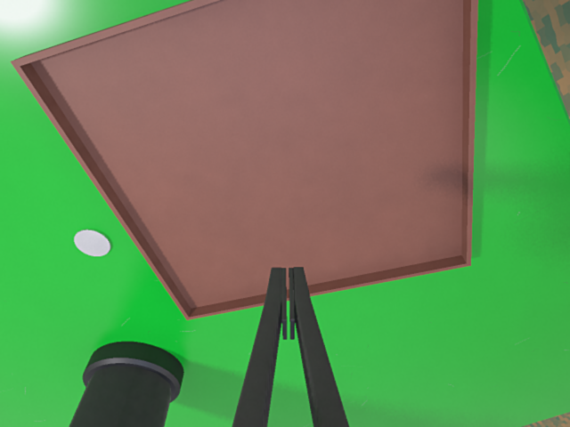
1. How far from the tips of my gripper is the tray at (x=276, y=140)?
A: 5.0 cm
B: 2.6 cm
C: 9.7 cm
C
2. Along the line the hand is pointing, how far ahead of the fingertips does the coin lie?
A: 9.4 cm
B: 4.5 cm
C: 2.1 cm
D: 19.6 cm
A
3. Please find the distance between the point at (x=543, y=310) and the gripper's fingertips.
A: 28.1 cm
B: 5.8 cm
C: 16.6 cm
D: 9.8 cm
A
